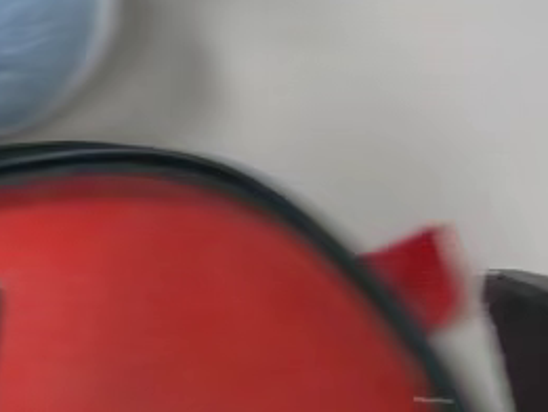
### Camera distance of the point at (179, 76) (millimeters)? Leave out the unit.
244

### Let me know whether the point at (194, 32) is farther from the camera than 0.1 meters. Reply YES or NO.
YES.

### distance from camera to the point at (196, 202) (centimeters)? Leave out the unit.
20.5

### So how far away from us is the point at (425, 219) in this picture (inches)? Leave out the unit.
8.9

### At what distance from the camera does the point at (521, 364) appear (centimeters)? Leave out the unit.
9.9

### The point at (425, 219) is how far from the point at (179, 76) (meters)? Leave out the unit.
0.081

